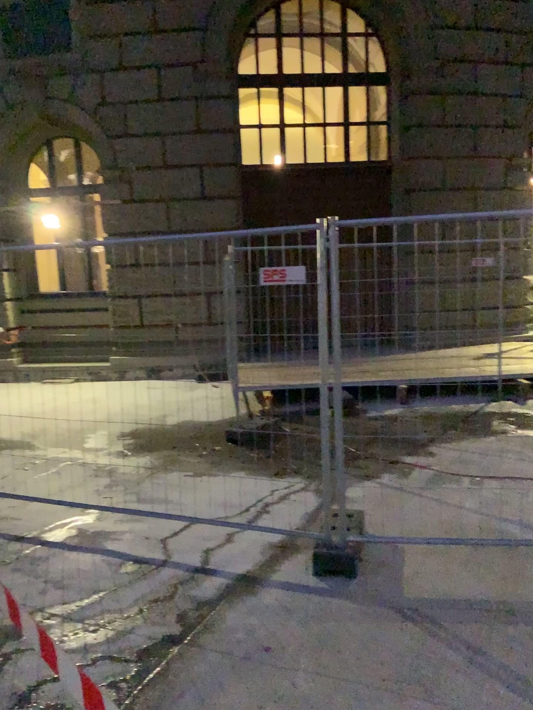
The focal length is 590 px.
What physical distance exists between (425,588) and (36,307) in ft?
9.95

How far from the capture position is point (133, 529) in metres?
3.93

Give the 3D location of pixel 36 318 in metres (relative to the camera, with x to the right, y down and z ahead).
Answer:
(-1.59, -0.20, 4.09)

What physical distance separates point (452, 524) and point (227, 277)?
2120mm

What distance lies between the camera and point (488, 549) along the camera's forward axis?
3.43m

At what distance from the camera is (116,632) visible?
2.77 meters

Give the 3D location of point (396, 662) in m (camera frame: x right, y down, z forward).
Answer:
(0.56, 1.34, 2.50)

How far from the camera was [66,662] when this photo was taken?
8.41 ft

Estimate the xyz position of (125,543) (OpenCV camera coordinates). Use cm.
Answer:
(-89, 124, 373)

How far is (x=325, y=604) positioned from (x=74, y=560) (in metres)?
1.53

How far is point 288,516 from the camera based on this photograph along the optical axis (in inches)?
161

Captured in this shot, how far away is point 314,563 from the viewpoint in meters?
3.37

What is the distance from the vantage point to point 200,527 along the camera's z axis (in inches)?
157

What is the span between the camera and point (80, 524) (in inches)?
157

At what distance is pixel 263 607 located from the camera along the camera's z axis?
9.72 feet

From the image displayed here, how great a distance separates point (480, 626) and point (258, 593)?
1.10 meters
